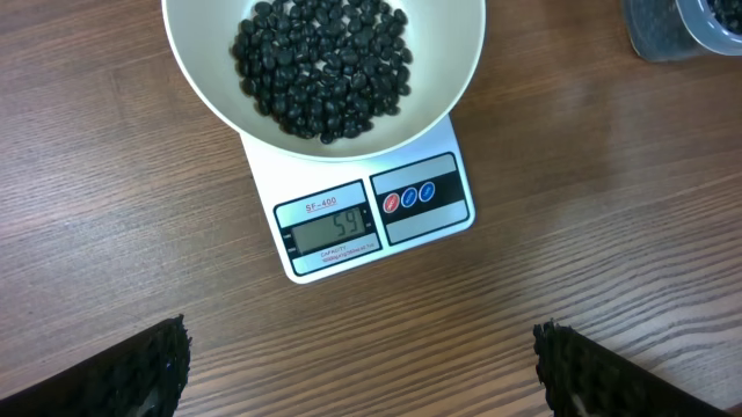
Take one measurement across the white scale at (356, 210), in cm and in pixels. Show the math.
Real size ≈ 15.1 cm
Edges: (266, 212), (459, 150)
Apparent size = sqrt((459 - 266)^2 + (212 - 150)^2) = 203 px
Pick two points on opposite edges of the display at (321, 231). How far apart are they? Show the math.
Real size ≈ 5.2 cm
Edges: (294, 241), (361, 219)
Apparent size = sqrt((361 - 294)^2 + (241 - 219)^2) = 71 px
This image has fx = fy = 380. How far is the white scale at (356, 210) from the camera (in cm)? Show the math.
Distance = focal length * real size / apparent size = 380 * 15.1 / 203 = 28.3 cm
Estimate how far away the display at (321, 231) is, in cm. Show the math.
Distance = focal length * real size / apparent size = 380 * 5.2 / 71 = 27.8 cm
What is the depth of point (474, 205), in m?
0.31
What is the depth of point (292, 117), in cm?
24.2
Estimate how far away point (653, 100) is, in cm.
33.6
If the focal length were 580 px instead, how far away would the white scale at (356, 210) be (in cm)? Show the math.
Distance = focal length * real size / apparent size = 580 * 15.1 / 203 = 43.1 cm
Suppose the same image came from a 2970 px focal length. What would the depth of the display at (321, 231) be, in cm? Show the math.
Distance = focal length * real size / apparent size = 2970 * 5.2 / 71 = 217.5 cm
